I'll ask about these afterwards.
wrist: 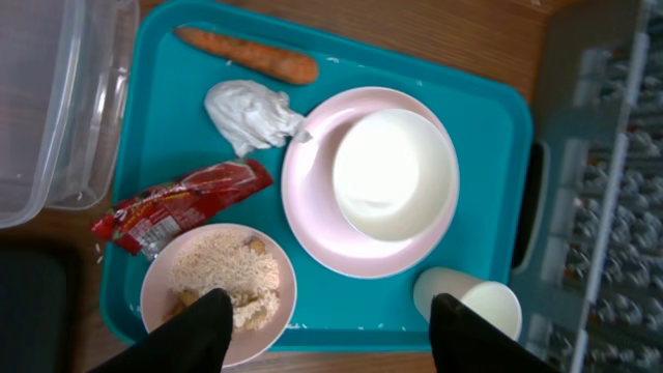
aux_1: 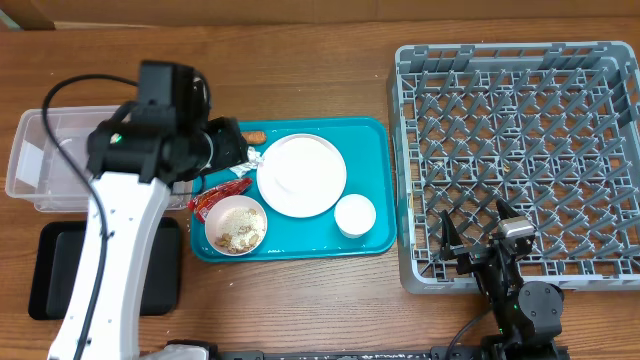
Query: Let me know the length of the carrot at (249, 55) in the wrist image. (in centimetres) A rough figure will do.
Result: ~12 centimetres
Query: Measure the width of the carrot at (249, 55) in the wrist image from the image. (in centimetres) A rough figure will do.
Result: ~2 centimetres
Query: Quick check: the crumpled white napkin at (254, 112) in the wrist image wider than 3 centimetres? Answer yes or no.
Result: yes
